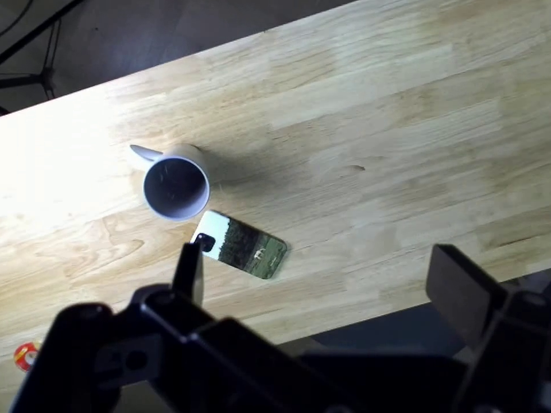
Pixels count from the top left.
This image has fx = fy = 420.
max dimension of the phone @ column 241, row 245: 15.0 cm
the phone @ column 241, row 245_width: 7.6 cm
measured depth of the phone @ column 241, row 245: 68.6 cm
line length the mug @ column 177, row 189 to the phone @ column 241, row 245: 14.2 cm
